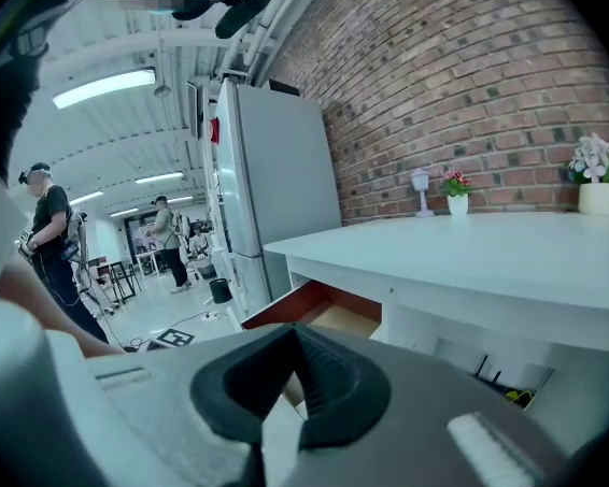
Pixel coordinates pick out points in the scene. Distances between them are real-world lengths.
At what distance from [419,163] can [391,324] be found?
65.0 cm

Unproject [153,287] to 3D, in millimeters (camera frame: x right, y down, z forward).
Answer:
(-3231, 950, 2609)

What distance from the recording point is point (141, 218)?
3992 millimetres

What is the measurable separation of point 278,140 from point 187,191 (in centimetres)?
480.9

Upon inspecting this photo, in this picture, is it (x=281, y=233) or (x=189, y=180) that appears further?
(x=189, y=180)

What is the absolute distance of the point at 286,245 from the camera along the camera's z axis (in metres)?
0.407

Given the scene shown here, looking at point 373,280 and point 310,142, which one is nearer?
point 373,280

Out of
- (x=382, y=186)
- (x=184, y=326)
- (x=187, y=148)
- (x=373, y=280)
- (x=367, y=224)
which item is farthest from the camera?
(x=187, y=148)

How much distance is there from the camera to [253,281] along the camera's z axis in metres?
0.701

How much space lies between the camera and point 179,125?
2061mm

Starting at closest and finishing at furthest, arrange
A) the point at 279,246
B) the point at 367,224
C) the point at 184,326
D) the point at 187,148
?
the point at 279,246, the point at 367,224, the point at 184,326, the point at 187,148

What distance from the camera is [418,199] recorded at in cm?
60.6

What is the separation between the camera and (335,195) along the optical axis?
0.898 meters

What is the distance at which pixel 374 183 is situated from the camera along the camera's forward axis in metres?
0.760

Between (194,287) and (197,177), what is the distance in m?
3.231

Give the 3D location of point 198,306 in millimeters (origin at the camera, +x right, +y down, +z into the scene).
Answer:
(-1305, 792, 1703)

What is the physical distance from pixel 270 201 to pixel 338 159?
53.0cm

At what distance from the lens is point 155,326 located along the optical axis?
1.248 metres

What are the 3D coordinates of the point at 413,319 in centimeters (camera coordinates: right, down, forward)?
(19.1, 13.1, 24.1)

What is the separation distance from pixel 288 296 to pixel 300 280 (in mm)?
63

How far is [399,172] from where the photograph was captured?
643mm

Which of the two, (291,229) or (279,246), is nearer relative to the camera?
(279,246)

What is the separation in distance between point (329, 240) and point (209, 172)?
3.532 feet
